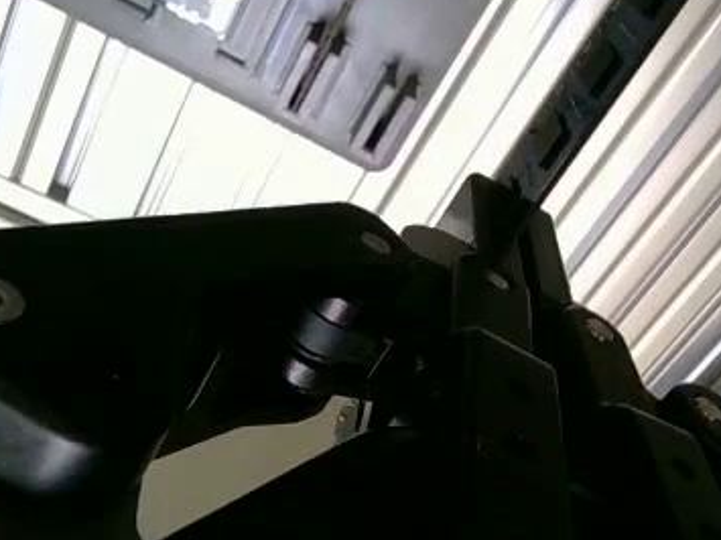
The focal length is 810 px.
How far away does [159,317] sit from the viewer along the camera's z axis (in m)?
0.085

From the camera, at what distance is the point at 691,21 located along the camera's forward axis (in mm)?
333

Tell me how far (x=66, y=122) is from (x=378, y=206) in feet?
0.482

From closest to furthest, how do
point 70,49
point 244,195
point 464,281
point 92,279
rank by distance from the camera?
1. point 92,279
2. point 464,281
3. point 70,49
4. point 244,195

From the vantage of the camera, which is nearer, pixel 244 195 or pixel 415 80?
pixel 415 80

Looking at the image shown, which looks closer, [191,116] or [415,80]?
[415,80]

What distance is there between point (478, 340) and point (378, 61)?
27.2cm

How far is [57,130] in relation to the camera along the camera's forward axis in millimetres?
384

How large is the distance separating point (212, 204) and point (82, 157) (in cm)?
6.2

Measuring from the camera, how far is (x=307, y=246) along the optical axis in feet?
0.342

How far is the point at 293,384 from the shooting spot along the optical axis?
110 mm

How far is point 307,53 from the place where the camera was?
0.325 m

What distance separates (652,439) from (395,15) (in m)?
0.278

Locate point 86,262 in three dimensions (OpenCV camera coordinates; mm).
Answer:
(-28, -1, 88)

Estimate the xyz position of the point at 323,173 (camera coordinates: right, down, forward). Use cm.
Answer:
(-1.7, -4.6, 38.4)

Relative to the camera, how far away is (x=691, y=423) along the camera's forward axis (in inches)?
4.24

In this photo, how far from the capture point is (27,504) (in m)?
0.074

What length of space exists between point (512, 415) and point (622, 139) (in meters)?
0.307

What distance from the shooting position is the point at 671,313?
1.342ft

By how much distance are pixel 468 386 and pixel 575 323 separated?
4.1 cm

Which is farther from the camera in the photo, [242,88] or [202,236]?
[242,88]

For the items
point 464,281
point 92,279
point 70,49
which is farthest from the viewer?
point 70,49

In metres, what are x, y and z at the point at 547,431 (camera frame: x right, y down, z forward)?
(0.020, 0.017, 0.085)
